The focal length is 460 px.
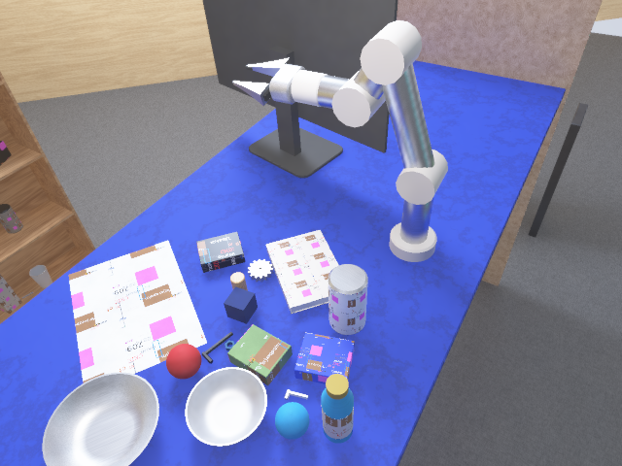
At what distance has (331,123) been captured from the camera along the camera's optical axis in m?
1.08

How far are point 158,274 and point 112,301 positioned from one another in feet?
0.33

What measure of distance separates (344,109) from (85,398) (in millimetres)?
630

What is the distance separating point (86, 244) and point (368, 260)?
1807 mm

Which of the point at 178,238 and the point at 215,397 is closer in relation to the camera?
the point at 215,397

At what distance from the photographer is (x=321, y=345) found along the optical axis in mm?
769

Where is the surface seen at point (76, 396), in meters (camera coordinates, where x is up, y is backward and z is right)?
(-0.257, -0.720, -0.369)

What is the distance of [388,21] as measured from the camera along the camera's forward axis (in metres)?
0.83

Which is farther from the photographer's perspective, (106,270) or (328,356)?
(106,270)

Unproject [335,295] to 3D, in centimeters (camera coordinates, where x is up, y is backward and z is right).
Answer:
(-10.2, -74.3, 4.0)

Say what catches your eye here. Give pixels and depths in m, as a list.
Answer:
- book (302,269): 0.905 m
- gear (260,270): 0.917 m
- box (324,357): 0.752 m
- bowl (102,422): 0.715 m

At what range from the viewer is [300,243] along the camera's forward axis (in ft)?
3.15

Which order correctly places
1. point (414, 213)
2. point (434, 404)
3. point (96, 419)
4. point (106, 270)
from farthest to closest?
point (434, 404), point (106, 270), point (414, 213), point (96, 419)

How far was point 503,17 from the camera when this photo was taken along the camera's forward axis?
138.7 cm

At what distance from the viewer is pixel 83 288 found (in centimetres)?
92.2

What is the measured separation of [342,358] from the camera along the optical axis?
2.456ft

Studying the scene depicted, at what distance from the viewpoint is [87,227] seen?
249.5 centimetres

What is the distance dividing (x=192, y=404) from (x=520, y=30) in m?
1.38
